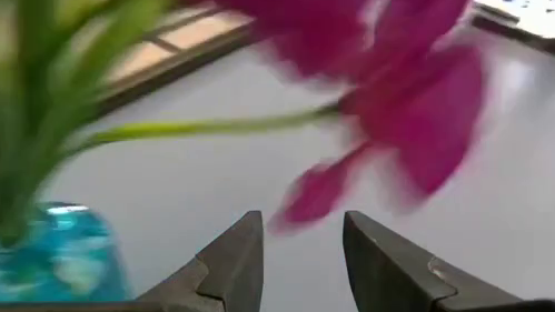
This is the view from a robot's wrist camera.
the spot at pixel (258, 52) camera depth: 0.46 m
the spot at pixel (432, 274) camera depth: 0.07 m
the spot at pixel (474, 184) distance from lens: 0.34 m
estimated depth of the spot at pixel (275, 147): 0.34 m
